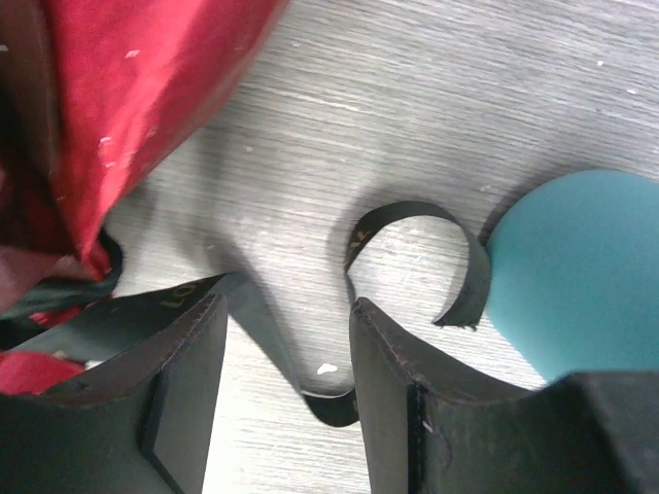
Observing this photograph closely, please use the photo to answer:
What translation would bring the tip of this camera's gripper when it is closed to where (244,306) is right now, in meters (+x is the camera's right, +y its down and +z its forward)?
(-0.030, 0.011, 0.085)

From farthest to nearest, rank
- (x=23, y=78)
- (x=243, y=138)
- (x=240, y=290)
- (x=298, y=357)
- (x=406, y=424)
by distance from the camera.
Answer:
(x=298, y=357), (x=240, y=290), (x=243, y=138), (x=23, y=78), (x=406, y=424)

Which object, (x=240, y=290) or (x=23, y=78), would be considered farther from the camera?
(x=240, y=290)

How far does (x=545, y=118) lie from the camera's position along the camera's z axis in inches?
8.55

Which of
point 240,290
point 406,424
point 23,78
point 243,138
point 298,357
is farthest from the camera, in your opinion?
point 298,357

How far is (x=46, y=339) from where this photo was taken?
141 millimetres

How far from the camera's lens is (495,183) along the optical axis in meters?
0.226

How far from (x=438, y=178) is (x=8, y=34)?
0.585 ft

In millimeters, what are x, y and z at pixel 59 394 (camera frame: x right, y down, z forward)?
(-41, 23, 64)

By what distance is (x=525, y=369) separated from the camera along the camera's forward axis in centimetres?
27.3

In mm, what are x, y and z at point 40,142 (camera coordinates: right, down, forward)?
(-83, -30, 121)

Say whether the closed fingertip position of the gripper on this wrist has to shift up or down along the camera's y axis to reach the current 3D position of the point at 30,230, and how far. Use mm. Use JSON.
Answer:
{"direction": "up", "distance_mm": 25}

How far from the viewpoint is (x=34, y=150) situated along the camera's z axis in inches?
4.89

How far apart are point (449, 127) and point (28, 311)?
0.621ft

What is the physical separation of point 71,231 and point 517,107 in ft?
0.642

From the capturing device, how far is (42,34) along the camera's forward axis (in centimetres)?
10.3

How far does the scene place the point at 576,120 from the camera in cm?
21.9

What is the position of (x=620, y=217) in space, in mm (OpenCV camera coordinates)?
(110, -11, 177)

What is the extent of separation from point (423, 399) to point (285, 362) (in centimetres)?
19.1

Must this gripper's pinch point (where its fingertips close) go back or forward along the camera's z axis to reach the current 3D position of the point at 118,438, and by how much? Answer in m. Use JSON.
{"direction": "back", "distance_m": 0.092}

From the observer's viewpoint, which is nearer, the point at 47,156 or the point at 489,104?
the point at 47,156

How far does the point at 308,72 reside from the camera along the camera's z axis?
0.648 feet

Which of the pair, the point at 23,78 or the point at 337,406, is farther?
the point at 337,406

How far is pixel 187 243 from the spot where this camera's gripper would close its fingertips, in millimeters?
94

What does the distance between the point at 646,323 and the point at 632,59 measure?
0.132 meters

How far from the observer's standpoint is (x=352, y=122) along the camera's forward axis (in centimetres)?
20.8

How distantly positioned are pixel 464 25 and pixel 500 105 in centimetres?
4.0
